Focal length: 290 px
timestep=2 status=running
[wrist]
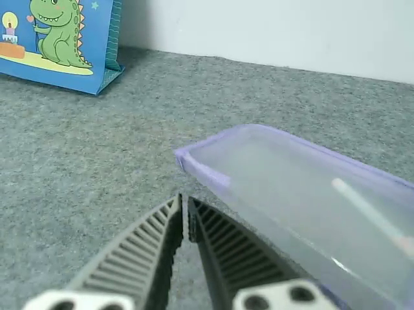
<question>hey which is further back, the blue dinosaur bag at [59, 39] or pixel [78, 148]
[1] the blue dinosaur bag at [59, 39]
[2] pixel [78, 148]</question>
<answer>[1] the blue dinosaur bag at [59, 39]</answer>
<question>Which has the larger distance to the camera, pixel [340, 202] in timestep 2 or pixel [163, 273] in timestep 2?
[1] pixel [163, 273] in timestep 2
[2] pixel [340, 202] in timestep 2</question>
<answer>[2] pixel [340, 202] in timestep 2</answer>
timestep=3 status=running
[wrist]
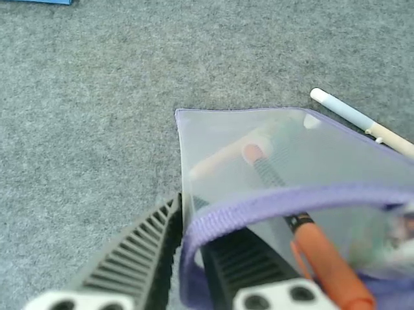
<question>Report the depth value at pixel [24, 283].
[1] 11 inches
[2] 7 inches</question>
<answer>[1] 11 inches</answer>
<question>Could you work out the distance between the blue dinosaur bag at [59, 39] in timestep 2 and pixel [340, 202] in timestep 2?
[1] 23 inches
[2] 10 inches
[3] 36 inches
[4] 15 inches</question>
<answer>[4] 15 inches</answer>
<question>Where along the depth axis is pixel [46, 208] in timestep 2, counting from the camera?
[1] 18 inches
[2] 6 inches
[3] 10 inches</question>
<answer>[3] 10 inches</answer>
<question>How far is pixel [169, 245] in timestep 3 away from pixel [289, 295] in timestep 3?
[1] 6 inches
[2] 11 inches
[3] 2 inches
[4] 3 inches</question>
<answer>[3] 2 inches</answer>
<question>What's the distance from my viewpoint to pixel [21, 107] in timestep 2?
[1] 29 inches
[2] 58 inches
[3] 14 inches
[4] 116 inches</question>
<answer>[3] 14 inches</answer>
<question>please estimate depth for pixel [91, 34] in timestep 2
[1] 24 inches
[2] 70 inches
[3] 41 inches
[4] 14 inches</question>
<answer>[4] 14 inches</answer>
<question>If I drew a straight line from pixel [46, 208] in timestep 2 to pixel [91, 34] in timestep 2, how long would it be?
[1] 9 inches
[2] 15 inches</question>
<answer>[1] 9 inches</answer>
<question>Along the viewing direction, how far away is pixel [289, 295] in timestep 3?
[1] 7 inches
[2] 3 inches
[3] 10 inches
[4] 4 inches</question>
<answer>[2] 3 inches</answer>
